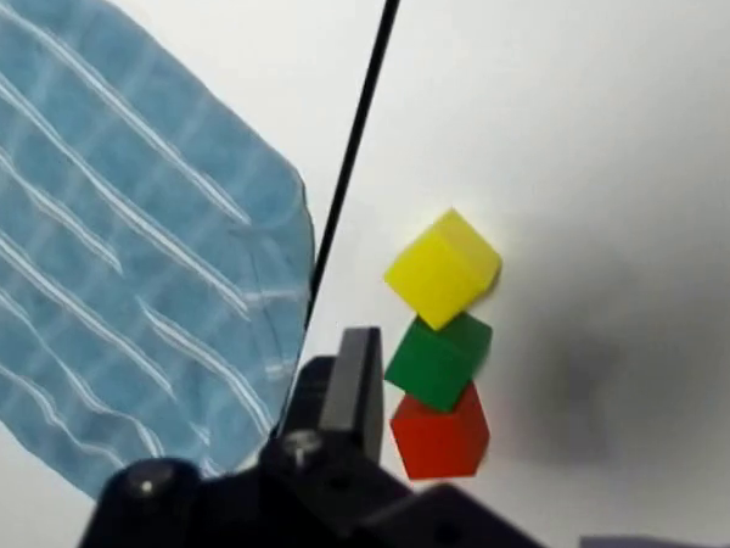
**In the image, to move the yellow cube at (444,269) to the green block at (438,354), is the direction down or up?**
down

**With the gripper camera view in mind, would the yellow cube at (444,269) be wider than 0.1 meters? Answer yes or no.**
no

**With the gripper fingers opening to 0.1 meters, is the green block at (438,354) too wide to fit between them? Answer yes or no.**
no

